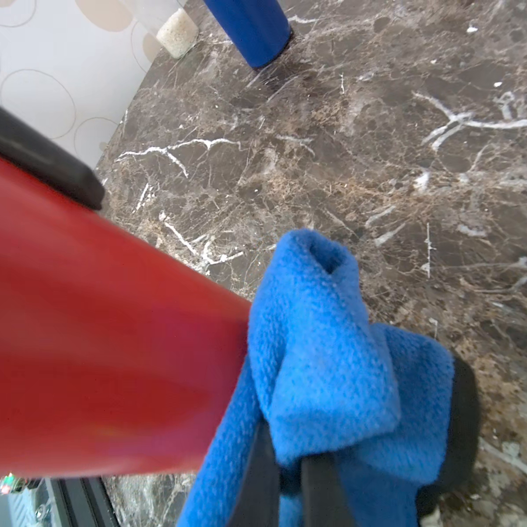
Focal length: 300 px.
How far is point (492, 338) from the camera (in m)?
0.158
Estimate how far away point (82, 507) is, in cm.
28.2
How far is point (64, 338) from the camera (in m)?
0.061
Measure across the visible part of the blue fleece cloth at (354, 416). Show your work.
Physical size: about 6.3 cm
Endpoints: (239, 377), (446, 447)
Apparent size = sqrt((446 - 239)^2 + (447 - 377)^2) = 219 px
